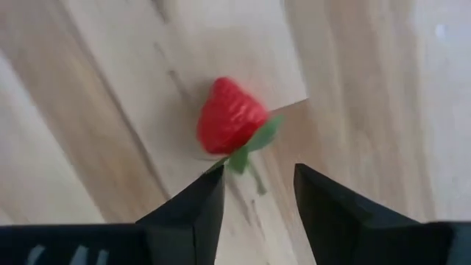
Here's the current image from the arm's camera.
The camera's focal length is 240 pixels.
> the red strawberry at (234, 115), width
1.2 in
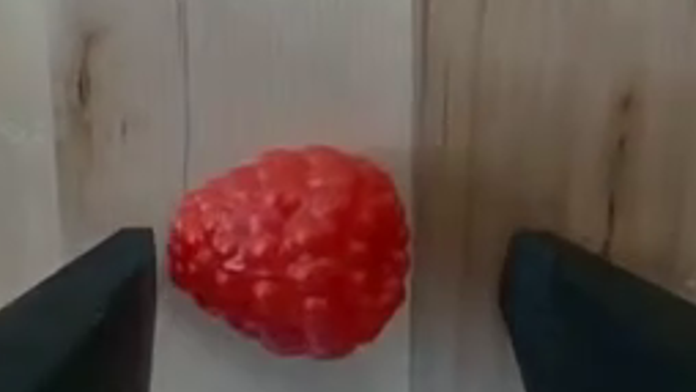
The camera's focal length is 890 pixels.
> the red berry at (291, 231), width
1.1 in
